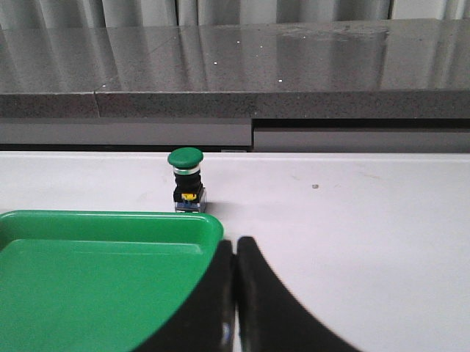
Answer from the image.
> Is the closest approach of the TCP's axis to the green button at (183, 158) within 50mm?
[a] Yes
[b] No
b
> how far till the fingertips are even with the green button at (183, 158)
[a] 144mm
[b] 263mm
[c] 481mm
b
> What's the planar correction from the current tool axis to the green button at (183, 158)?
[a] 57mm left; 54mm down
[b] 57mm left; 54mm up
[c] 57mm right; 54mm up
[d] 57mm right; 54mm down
a
